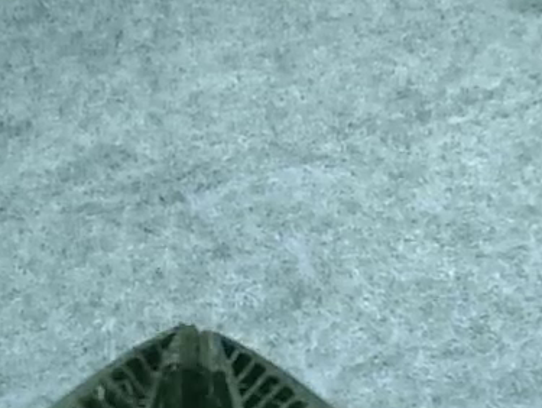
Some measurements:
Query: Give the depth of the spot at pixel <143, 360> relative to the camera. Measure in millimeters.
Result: Approximately 112 millimeters
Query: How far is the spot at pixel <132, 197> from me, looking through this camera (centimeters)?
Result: Approximately 18.9 centimeters
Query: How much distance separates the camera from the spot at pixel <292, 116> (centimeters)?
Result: Approximately 20.2 centimeters
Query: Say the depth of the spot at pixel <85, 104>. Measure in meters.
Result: Approximately 0.201 meters
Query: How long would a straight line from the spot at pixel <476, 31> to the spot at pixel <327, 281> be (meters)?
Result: Approximately 0.099 meters
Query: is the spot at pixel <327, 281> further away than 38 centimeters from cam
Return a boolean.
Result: False
